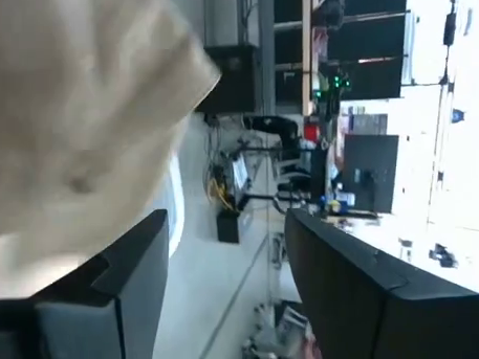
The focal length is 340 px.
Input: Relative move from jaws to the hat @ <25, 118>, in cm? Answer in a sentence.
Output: For the tool tip to get to the hat @ <25, 118>, move it 12.5 centimeters left, 0.9 centimeters up and 12.3 centimeters forward.
